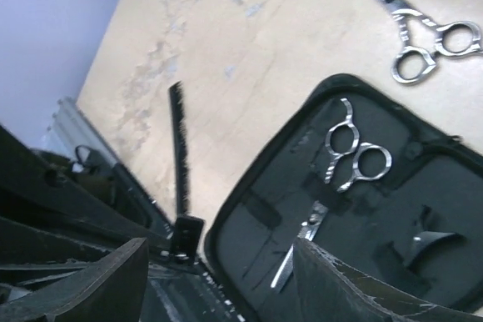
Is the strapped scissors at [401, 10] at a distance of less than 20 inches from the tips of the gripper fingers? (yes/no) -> yes
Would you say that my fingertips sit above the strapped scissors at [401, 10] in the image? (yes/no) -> no
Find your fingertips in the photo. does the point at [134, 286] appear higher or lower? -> lower
